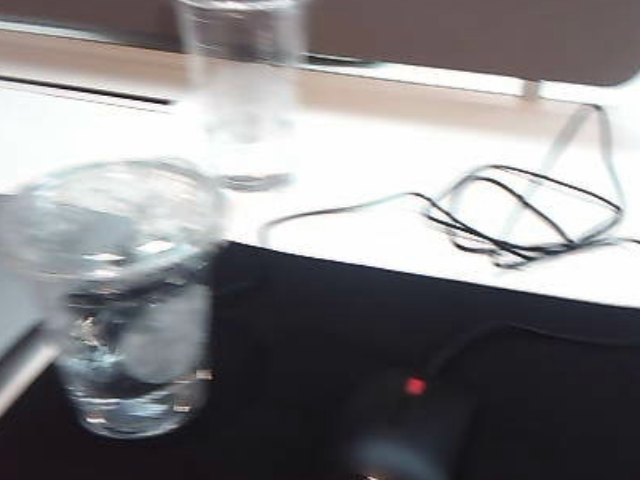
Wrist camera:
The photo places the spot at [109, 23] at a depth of 83.4 cm.
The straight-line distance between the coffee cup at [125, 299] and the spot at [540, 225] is 32.5 cm.
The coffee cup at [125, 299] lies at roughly 28.8 cm from the camera.
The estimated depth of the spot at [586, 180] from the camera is 56.9 cm.
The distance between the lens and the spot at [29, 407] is 35.9 cm.
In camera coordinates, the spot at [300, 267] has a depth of 46.1 cm.
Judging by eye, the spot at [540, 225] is 51.1 cm from the camera.
